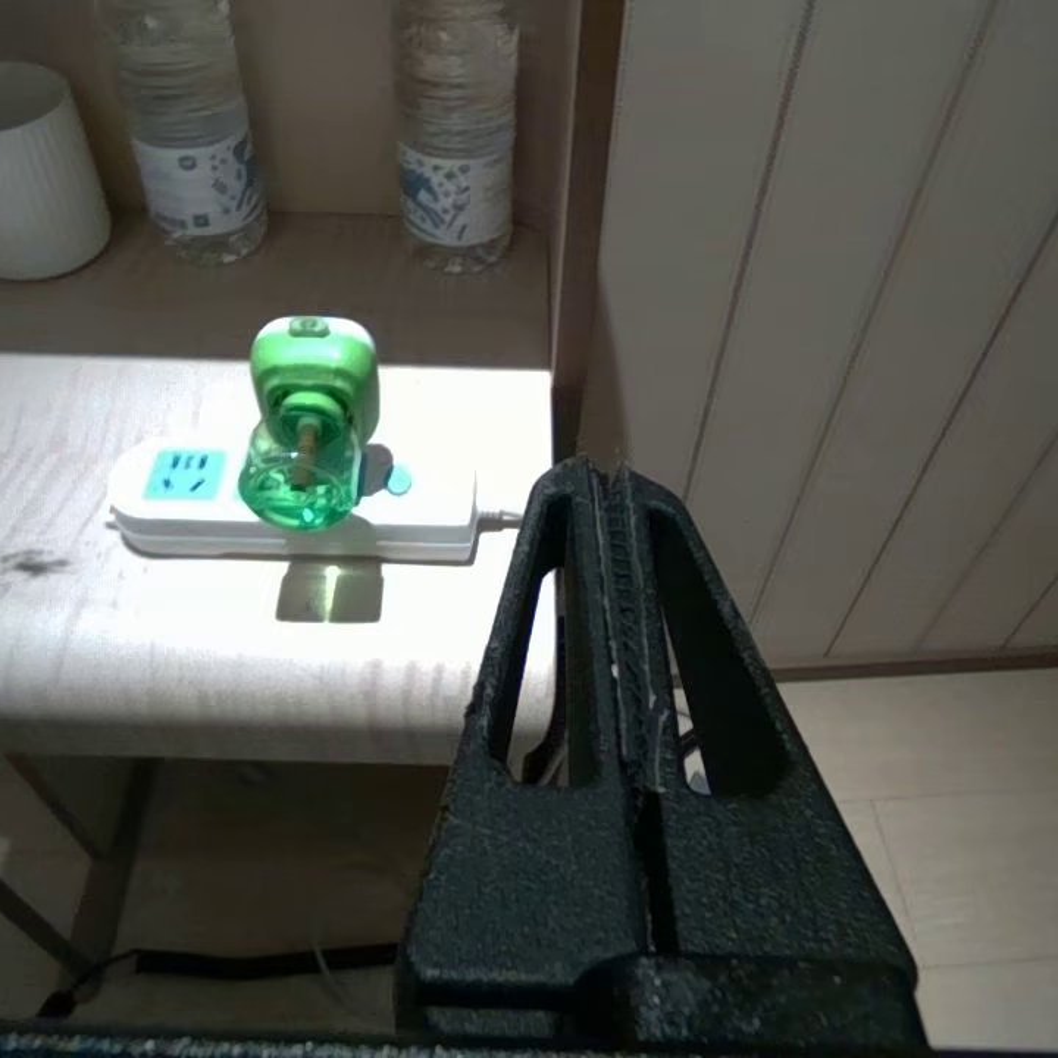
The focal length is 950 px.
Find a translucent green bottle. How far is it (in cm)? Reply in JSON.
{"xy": [312, 350], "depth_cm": 37.1}
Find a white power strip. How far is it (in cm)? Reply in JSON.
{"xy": [181, 512], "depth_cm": 41.8}
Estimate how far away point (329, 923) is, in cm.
103.6
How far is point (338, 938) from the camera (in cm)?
102.7
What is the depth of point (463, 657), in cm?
39.0
